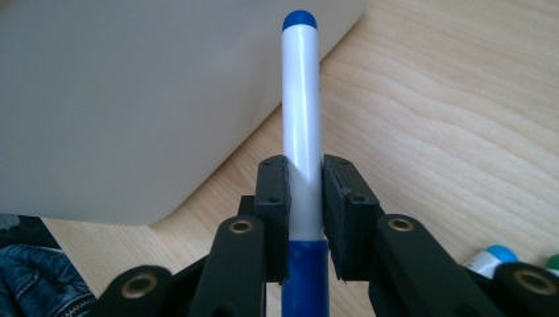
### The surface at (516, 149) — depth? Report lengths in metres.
approximately 0.165 metres

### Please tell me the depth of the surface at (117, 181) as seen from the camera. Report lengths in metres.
approximately 0.130 metres

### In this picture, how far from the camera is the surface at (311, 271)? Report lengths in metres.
approximately 0.091 metres

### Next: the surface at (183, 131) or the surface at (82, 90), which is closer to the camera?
the surface at (82, 90)

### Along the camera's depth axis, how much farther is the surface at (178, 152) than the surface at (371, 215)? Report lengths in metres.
approximately 0.072 metres

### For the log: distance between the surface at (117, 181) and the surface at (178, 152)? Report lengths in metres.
approximately 0.031 metres

